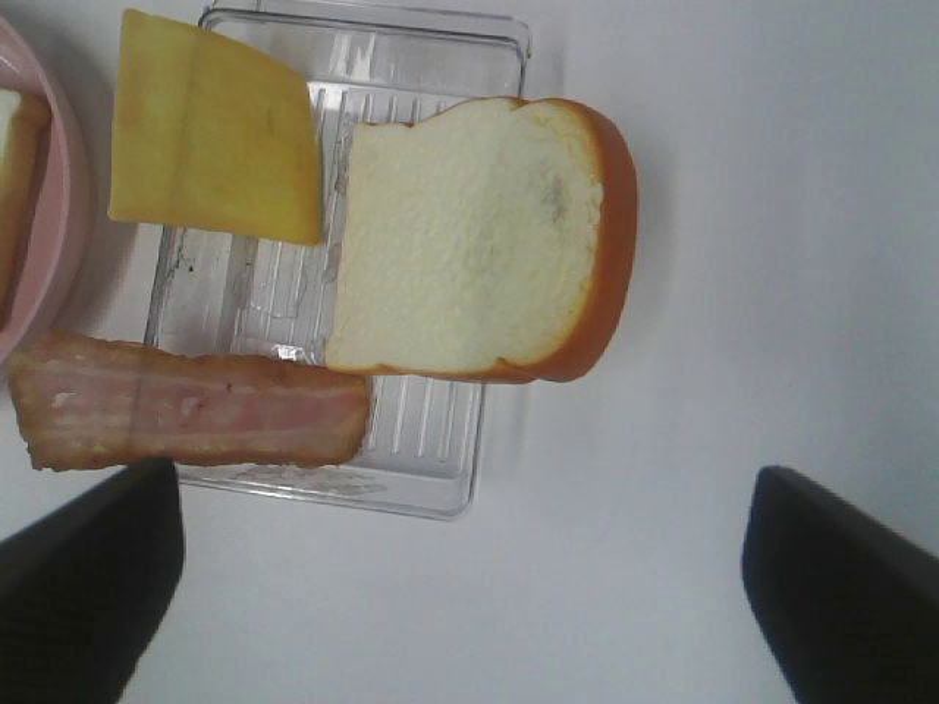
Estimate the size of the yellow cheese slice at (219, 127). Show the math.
Physical size ≈ 8.8 cm
Endpoints: (115, 113), (315, 140)
Apparent size = √((315 − 115)² + (140 − 113)²) = 202 px
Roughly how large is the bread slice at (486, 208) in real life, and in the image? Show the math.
Physical size ≈ 10.6 cm
Endpoints: (475, 378), (494, 98)
Apparent size = √((494 − 475)² + (378 − 98)²) = 281 px
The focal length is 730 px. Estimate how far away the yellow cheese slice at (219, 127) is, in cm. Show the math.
Depth = focal length × physical size ÷ apparent size = 730 × 8.8 ÷ 202 = 31.8 cm
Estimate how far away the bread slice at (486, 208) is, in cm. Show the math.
Depth = focal length × physical size ÷ apparent size = 730 × 10.6 ÷ 281 = 27.5 cm
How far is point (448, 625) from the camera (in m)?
0.320
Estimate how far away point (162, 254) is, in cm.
34.1
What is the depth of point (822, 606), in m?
0.099
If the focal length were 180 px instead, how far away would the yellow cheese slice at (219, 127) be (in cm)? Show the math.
Depth = focal length × physical size ÷ apparent size = 180 × 8.8 ÷ 202 = 7.8 cm
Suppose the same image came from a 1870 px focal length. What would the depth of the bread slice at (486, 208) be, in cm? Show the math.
Depth = focal length × physical size ÷ apparent size = 1870 × 10.6 ÷ 281 = 70.5 cm
